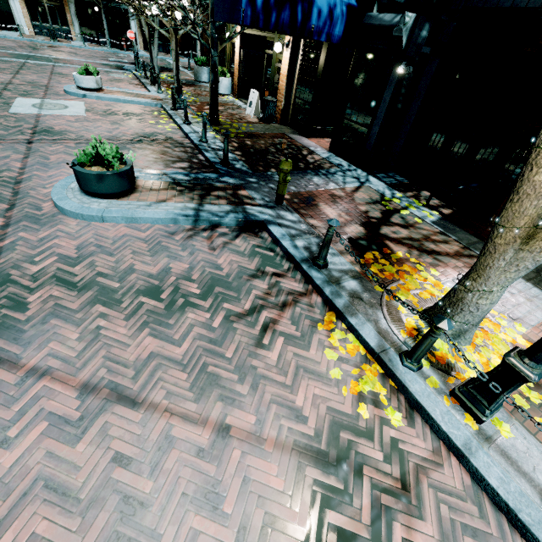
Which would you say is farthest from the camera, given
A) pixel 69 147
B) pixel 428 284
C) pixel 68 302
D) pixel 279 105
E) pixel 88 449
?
pixel 279 105

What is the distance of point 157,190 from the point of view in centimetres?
584

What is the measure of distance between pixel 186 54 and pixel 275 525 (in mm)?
40671

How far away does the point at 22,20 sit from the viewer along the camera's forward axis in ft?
78.5

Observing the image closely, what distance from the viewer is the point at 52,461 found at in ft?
7.45

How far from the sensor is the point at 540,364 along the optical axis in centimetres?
245

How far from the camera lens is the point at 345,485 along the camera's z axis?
244 cm

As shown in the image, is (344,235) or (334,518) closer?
(334,518)

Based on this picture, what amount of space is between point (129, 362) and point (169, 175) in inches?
190

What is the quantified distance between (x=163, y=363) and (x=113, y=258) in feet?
6.92

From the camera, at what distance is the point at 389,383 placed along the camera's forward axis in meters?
3.28

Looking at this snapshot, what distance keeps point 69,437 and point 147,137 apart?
8.77 metres

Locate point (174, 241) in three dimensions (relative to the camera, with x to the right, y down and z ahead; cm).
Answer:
(-171, -51, 477)

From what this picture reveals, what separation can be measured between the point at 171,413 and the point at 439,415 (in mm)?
2798

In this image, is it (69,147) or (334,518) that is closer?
(334,518)

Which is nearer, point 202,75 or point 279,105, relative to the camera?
point 279,105

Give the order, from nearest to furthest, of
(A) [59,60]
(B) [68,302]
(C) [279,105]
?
(B) [68,302], (C) [279,105], (A) [59,60]

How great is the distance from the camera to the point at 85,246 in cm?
434

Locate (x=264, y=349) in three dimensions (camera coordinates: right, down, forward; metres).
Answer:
(-0.08, 0.98, 3.39)

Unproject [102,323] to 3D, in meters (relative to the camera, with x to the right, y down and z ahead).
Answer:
(-2.07, 0.65, 3.32)

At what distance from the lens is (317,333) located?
12.1ft

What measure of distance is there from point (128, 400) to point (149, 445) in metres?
0.50

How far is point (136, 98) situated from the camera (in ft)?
38.9
